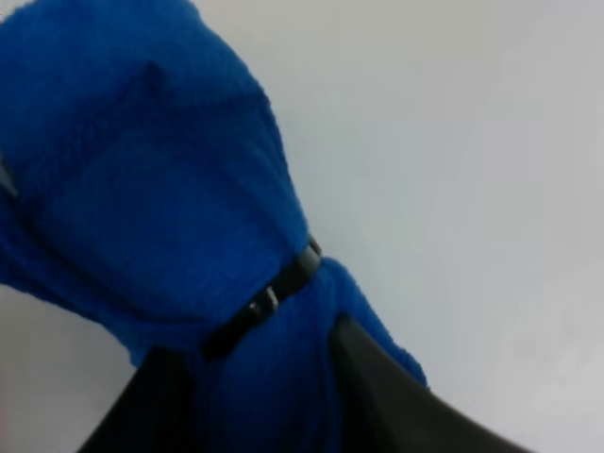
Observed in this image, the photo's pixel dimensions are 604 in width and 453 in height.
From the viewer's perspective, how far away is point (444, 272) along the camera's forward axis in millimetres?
193

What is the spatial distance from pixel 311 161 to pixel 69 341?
110 mm

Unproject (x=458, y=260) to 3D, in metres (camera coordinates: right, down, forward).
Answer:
(0.054, 0.010, 0.193)

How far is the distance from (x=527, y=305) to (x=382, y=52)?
10.4 cm

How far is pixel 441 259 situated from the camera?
0.637 ft

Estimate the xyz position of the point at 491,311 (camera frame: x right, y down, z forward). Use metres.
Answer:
(0.063, 0.027, 0.190)

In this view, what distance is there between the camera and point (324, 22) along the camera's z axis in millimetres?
219

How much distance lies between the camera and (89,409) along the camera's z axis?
0.673ft

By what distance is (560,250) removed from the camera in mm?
188

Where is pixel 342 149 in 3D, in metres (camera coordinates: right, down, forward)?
(0.015, -0.030, 0.208)

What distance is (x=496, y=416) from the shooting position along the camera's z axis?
0.600 feet

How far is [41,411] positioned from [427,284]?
14.5 cm

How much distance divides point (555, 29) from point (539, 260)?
0.084 metres

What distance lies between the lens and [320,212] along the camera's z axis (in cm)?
20.4

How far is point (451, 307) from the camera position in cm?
19.1

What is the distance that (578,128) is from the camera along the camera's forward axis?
19.5 cm

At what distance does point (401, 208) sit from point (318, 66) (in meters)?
0.064

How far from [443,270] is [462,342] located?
2.4cm
